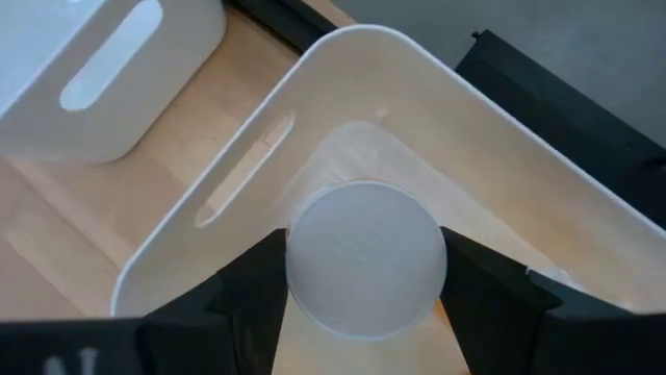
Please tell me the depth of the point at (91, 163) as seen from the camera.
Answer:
7.8 in
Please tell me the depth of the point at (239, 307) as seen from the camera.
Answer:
2.4 in
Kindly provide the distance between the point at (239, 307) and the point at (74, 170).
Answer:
7.7 in
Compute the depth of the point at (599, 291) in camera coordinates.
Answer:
6.7 in
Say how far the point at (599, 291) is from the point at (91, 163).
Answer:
11.4 in
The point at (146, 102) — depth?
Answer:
6.9 in
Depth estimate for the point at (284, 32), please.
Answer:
7.3 in
